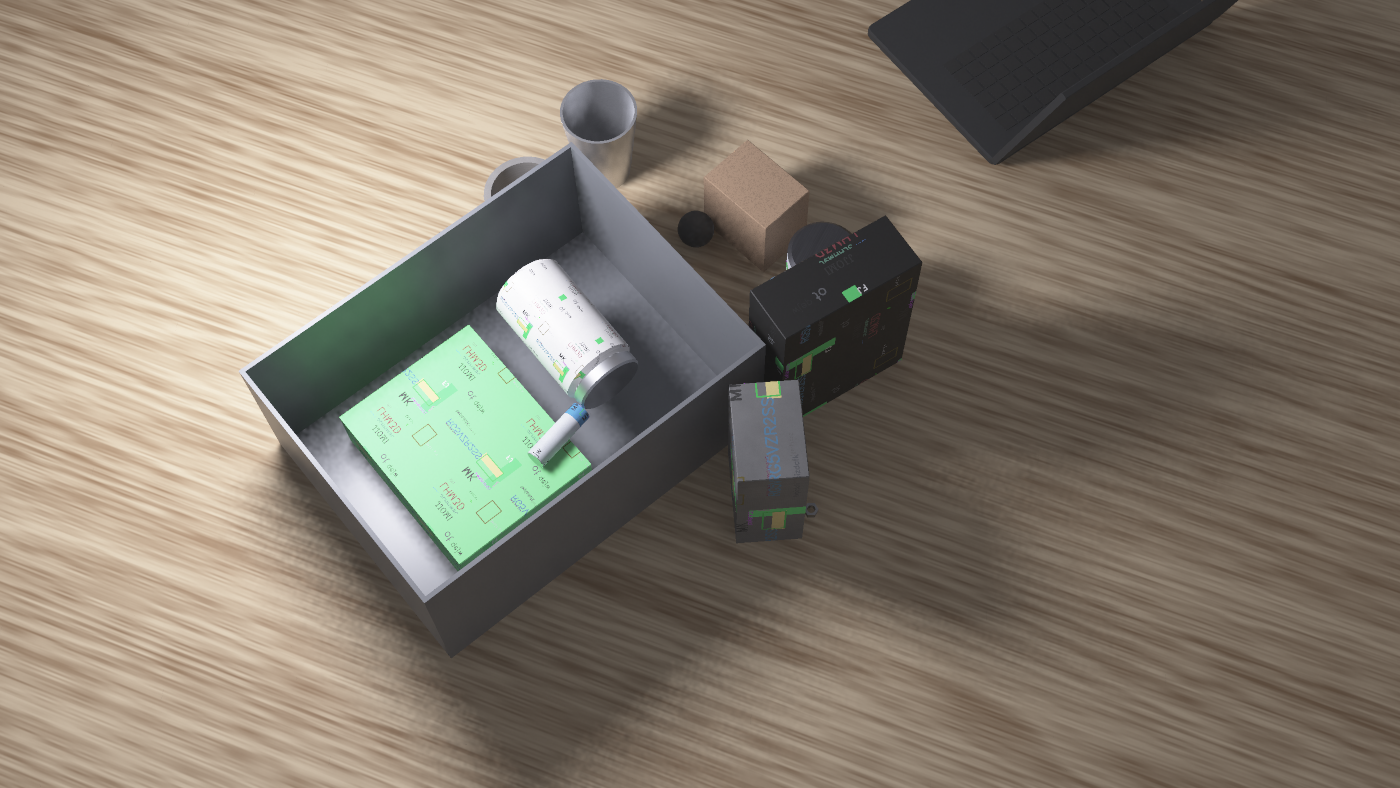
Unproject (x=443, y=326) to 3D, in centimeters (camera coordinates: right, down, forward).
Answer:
(-27.2, -7.2, 182.5)

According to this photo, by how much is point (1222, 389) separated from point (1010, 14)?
20.13 inches

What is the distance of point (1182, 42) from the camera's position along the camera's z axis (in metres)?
1.98

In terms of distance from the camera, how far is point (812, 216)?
1.89 metres

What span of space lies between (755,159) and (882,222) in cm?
22.3

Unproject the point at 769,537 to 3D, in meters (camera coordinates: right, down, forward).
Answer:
(0.069, 0.144, 1.720)

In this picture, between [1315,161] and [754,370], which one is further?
[1315,161]

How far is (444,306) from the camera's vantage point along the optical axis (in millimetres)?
1795

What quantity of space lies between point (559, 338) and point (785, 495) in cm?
27.1

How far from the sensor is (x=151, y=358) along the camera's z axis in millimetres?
1825

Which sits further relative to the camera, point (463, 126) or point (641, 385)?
point (463, 126)

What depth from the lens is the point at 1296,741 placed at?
1637 mm

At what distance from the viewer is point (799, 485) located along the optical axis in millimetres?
1601

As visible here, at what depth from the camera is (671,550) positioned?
1.73 m

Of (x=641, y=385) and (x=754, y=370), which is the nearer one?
(x=754, y=370)

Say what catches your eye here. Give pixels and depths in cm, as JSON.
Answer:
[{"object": "box", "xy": [767, 460], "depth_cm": 159.1}]

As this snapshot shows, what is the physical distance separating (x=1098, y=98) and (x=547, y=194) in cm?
65.0

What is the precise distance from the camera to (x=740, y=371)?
1641 millimetres
